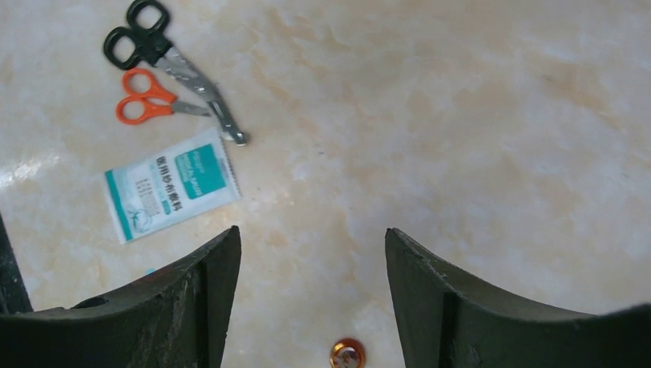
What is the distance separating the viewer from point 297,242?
0.853 feet

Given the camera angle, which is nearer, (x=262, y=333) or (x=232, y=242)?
(x=232, y=242)

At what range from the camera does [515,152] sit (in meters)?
0.251

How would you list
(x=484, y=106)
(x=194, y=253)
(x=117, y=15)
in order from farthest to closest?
(x=117, y=15), (x=484, y=106), (x=194, y=253)

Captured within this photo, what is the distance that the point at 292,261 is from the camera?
0.852 ft

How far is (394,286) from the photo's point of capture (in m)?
0.134

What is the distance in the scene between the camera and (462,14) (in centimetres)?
25.8

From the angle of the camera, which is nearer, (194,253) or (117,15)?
(194,253)

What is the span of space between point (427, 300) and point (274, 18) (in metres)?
0.247

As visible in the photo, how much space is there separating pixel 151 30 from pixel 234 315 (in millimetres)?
232

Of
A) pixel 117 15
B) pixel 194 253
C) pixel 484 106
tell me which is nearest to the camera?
pixel 194 253

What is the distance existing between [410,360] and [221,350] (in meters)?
0.064

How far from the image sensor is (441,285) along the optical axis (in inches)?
3.44

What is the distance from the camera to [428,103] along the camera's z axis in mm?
257

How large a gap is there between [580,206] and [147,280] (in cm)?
27.6

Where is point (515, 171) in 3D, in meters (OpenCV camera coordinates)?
(0.137, -0.009, 0.250)

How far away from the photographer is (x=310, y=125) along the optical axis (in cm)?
26.4

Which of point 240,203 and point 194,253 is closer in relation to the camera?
point 194,253

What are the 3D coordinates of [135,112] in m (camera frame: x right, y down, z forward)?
(-0.152, -0.057, 0.275)

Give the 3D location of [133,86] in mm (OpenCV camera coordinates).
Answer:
(-154, -79, 276)

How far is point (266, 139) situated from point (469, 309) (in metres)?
0.218

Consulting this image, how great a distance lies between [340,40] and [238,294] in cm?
20.8

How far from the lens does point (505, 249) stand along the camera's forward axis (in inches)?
9.76
